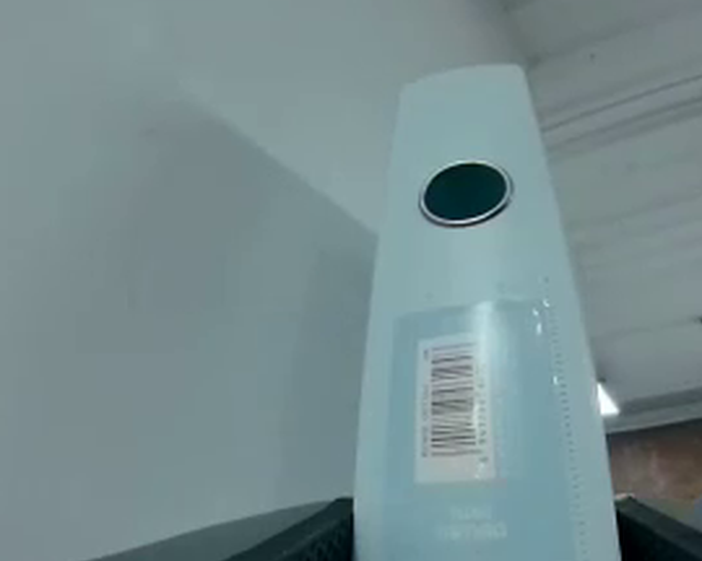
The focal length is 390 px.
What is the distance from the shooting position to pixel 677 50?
102.9 cm

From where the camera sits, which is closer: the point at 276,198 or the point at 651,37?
the point at 276,198

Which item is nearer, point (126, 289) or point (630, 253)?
point (126, 289)

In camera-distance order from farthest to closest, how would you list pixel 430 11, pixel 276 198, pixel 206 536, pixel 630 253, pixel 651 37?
1. pixel 630 253
2. pixel 651 37
3. pixel 430 11
4. pixel 276 198
5. pixel 206 536

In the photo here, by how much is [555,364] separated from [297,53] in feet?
0.782

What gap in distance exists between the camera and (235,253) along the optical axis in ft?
0.547

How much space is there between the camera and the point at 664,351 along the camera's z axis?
9.294 feet

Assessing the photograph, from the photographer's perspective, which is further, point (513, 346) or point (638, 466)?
point (638, 466)

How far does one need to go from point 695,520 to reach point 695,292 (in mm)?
3132

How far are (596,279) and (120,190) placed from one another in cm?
267.8

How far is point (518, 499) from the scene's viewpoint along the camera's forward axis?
65mm

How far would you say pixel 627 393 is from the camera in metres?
3.740

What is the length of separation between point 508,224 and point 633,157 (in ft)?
6.315

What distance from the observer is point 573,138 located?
1495mm

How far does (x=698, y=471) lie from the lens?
3081 millimetres

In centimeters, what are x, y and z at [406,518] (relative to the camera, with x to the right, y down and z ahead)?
(0.9, 5.0, 7.4)

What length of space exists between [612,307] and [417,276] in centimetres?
301.9

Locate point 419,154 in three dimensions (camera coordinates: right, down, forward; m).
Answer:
(0.021, -0.040, 0.122)

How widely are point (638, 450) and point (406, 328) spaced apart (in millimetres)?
5430

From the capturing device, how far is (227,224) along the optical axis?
16.8 centimetres

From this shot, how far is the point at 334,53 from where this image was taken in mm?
266

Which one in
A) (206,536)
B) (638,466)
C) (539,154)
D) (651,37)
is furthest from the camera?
(638,466)

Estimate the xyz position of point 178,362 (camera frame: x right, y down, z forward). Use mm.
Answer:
(-60, 27, 136)
